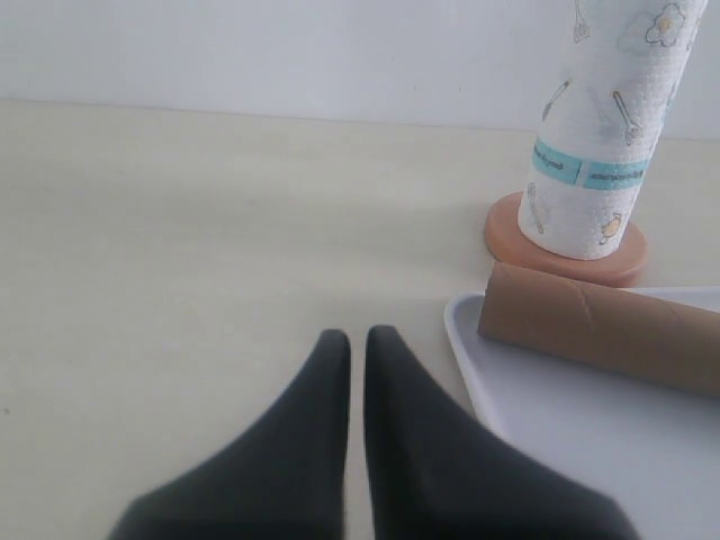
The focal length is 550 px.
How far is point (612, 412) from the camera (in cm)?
33.2
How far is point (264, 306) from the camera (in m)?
0.39
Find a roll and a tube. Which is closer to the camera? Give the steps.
Roll: at (602, 147), depth: about 36.5 cm
Tube: at (596, 326), depth: about 33.2 cm
Compare the depths: 33.2 < 36.5
Closer to the camera: tube
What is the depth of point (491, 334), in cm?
36.2
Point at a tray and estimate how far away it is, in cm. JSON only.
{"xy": [540, 417], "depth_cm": 32.5}
